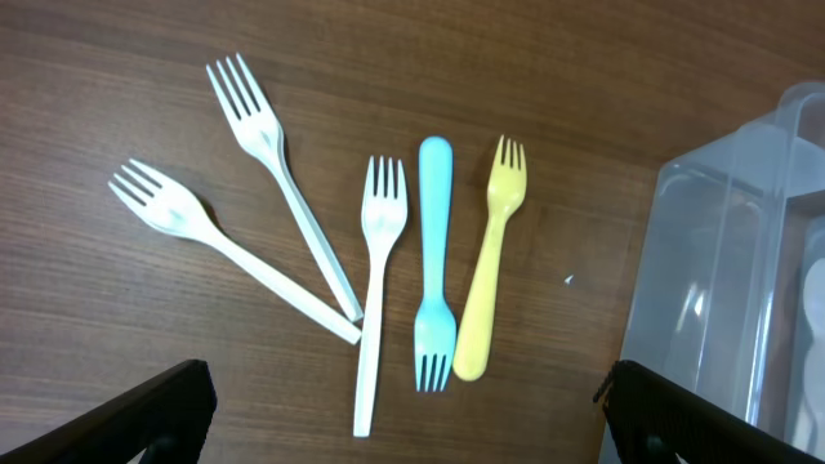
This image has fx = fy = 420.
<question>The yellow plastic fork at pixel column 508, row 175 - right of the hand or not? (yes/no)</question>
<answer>Yes.</answer>
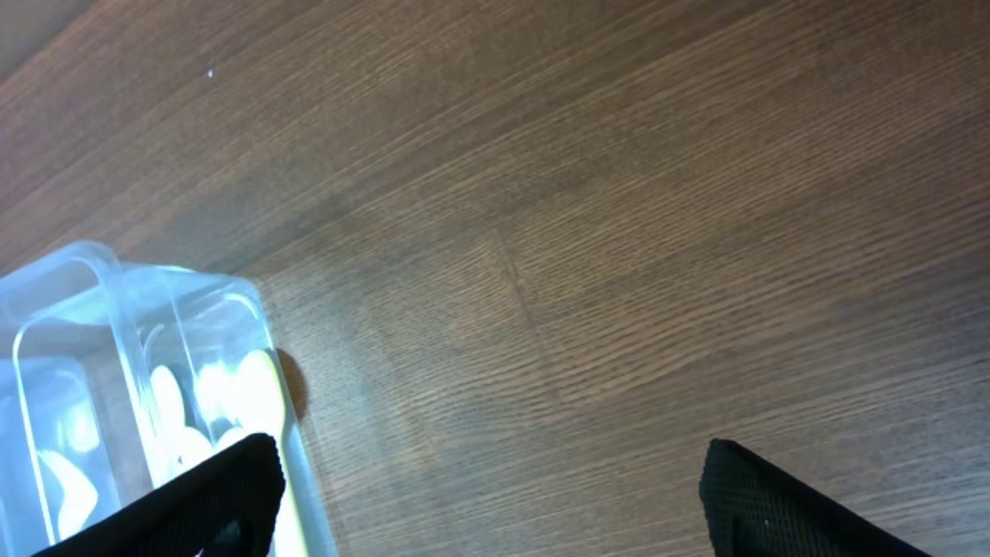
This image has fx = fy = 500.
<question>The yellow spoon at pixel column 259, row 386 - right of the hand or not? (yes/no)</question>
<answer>No.</answer>
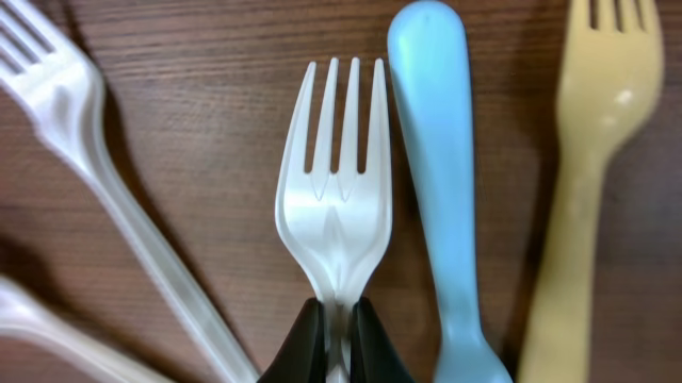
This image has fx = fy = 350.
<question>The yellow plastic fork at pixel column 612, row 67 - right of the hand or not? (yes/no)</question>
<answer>Yes.</answer>
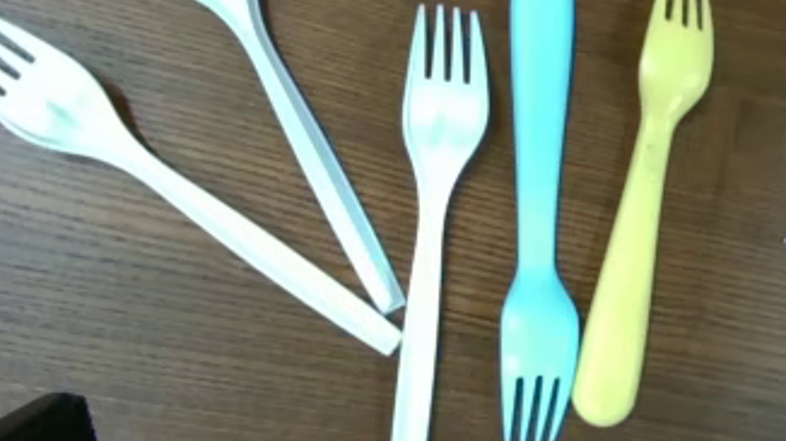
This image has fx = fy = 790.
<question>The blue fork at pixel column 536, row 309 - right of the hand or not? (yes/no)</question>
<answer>Yes.</answer>
